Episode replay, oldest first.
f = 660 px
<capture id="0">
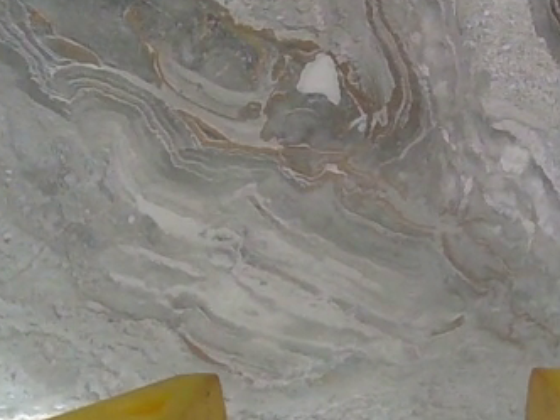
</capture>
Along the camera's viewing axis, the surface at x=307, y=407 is 288 mm out.
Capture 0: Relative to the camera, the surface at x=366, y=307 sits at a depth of 296 mm.
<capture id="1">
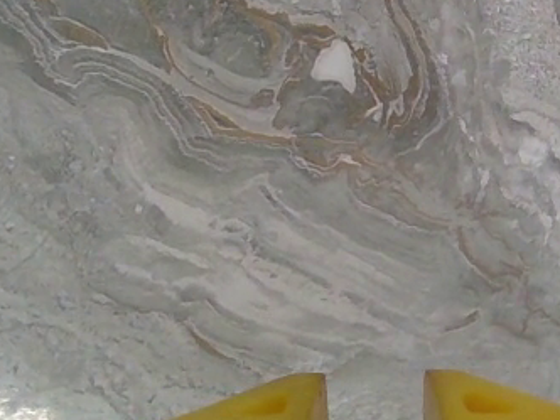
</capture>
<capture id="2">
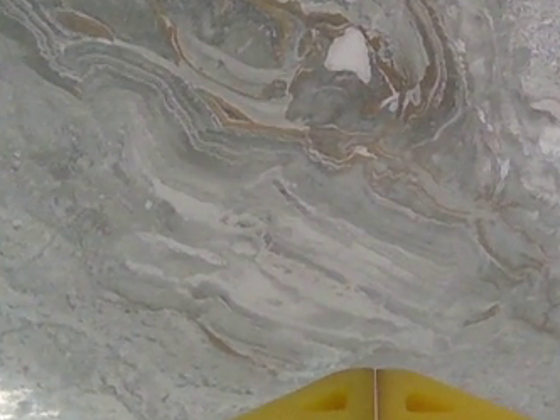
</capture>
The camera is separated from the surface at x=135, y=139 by 207 mm.
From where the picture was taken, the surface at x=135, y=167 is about 209 mm away.
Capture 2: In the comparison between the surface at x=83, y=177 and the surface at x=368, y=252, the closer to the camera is the surface at x=83, y=177.
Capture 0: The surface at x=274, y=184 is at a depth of 256 mm.
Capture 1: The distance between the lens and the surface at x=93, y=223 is 213 mm.
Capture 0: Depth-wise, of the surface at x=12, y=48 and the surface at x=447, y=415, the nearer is the surface at x=12, y=48.
